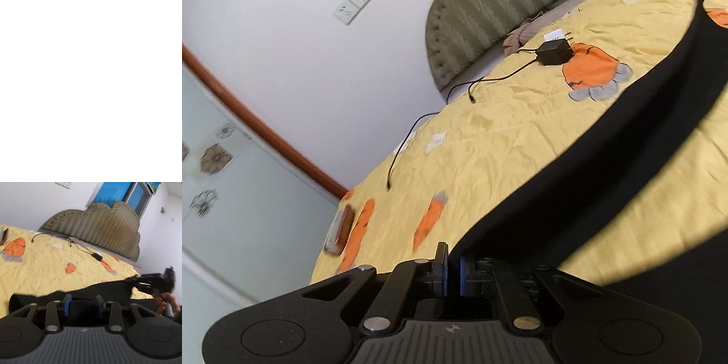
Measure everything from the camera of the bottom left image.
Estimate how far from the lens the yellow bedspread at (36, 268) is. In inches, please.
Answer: 13.4 inches
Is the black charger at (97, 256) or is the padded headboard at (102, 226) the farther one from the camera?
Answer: the padded headboard
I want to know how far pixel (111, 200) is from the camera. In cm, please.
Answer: 126.0 centimetres
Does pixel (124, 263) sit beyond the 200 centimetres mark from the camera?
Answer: no
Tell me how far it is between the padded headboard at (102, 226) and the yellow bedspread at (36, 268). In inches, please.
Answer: 47.4 inches
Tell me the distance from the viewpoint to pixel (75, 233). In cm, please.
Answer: 119.2 centimetres
